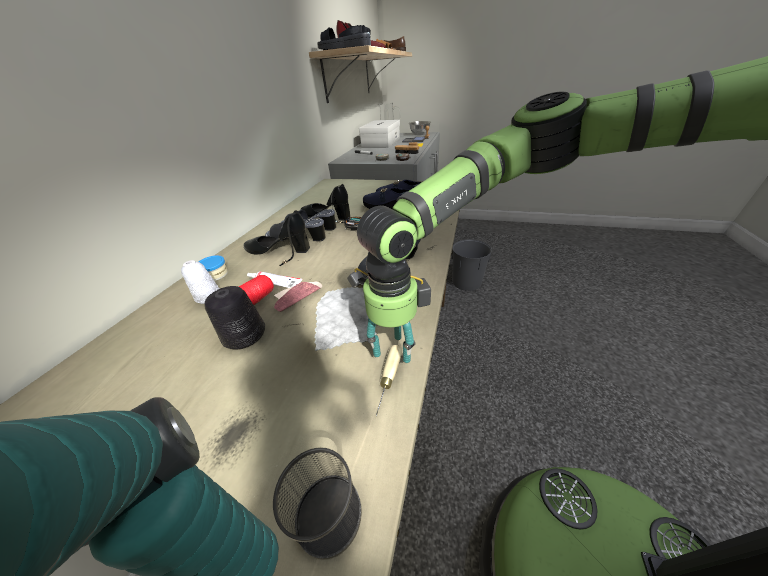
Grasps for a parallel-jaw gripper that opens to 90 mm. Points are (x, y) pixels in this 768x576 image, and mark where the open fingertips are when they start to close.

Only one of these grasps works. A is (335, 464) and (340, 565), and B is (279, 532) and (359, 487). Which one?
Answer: B

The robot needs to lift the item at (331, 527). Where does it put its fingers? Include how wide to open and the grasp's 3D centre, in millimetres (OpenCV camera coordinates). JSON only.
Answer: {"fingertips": [[282, 536], [350, 466]], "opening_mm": 90, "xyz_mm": [-72, 236, 309]}

